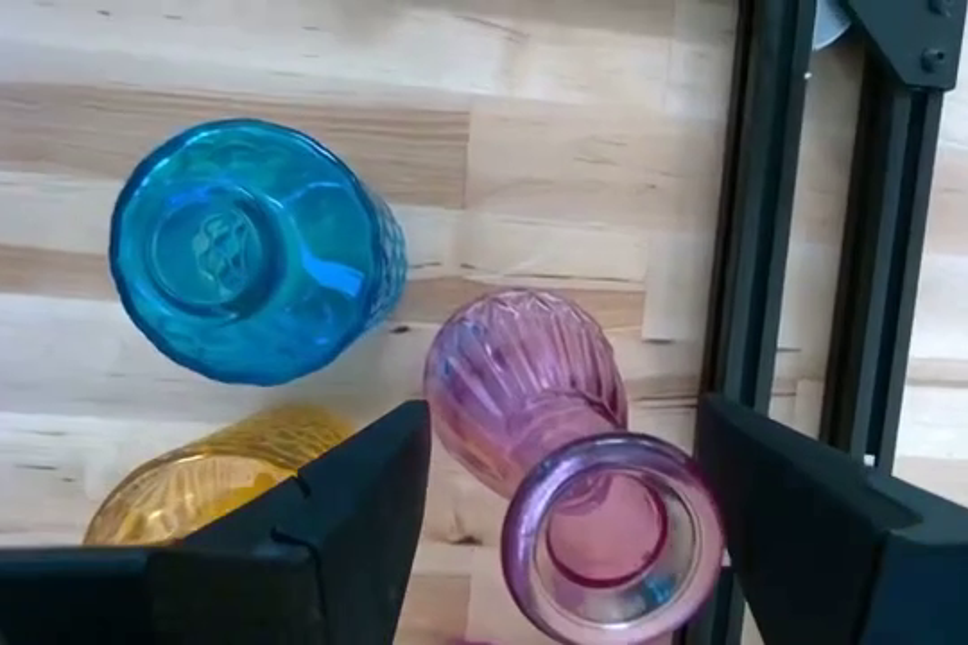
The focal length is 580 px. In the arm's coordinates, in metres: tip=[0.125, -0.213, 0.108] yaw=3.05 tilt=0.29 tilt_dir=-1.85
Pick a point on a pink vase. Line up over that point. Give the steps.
Pink vase: pixel (612, 527)
Where the gripper would land: (566, 422)
Error right in the picture ≈ 0.005 m
Error up in the picture ≈ -0.014 m
Picture right, in the arm's axes = (cos(yaw), sin(yaw)) = (cos(3.05), sin(3.05)) = (-0.996, 0.091)
Picture up, in the arm's axes = (-sin(yaw), cos(yaw)) = (-0.091, -0.996)
Move = error right × picture right + error up × picture up = 0.005 × (-0.996, 0.091) + (-0.014) × (-0.091, -0.996) = (-0.004, 0.014) m
New position = tip + move = (0.125, -0.213) + (-0.004, 0.014) = (0.121, -0.199) m
Distance to move = √((-0.004)² + 0.014²) = 0.015 m
Lined up before the move (within 0.02 m)? 0.015 < 0.02, so yes
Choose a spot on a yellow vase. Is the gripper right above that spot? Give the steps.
Yellow vase: pixel (198, 482)
Where the gripper would land: (566, 422)
Error right in the picture ≈ -0.086 m
Error up in the picture ≈ -0.024 m
Picture right, in the arm's axes = (cos(yaw), sin(yaw)) = (cos(3.05), sin(3.05)) = (-0.996, 0.091)
Picture up, in the arm's axes = (-sin(yaw), cos(yaw)) = (-0.091, -0.996)
Move = error right × picture right + error up × picture up = -0.086 × (-0.996, 0.091) + (-0.024) × (-0.091, -0.996) = (0.088, 0.016) m
New position = tip + move = (0.125, -0.213) + (0.088, 0.016) = (0.213, -0.197) m
Distance to move = √(0.088² + 0.016²) = 0.089 m
Lined up (within 0.02 m)? 0.089 ≥ 0.02, so no
